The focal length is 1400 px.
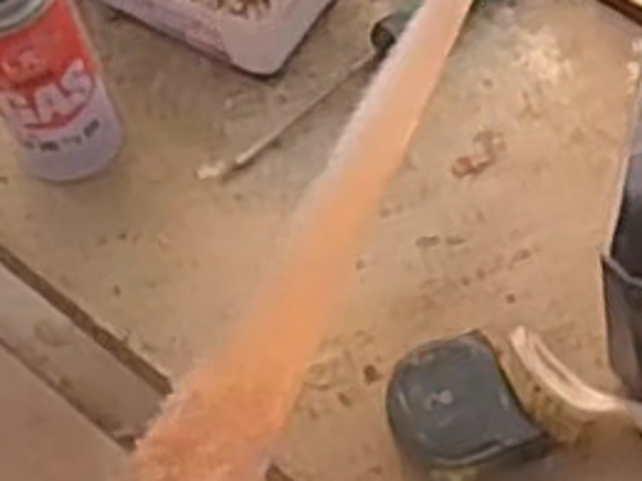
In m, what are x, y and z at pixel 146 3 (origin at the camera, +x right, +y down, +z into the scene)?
(-0.105, -0.143, 0.837)

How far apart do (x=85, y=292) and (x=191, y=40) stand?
17.5 cm

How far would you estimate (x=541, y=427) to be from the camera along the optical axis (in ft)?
2.326

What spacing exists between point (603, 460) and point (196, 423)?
0.780 feet

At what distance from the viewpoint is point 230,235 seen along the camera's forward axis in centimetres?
80.6

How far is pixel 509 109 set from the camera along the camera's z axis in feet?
2.713

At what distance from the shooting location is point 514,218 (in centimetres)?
79.7

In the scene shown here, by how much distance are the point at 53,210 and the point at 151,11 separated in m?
0.135

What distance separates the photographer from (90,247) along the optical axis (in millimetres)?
815

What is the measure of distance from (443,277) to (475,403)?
0.097m

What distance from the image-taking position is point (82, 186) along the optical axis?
2.734 ft

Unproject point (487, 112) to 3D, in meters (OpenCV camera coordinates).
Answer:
(0.099, -0.076, 0.826)

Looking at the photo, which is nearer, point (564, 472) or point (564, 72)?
point (564, 472)

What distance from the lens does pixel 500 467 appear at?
0.722 m

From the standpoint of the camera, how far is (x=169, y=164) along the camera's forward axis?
0.832 metres

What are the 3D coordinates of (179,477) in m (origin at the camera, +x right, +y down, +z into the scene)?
(-0.057, 0.095, 0.574)

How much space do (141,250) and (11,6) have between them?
0.566ft

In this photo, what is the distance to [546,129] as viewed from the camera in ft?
2.689
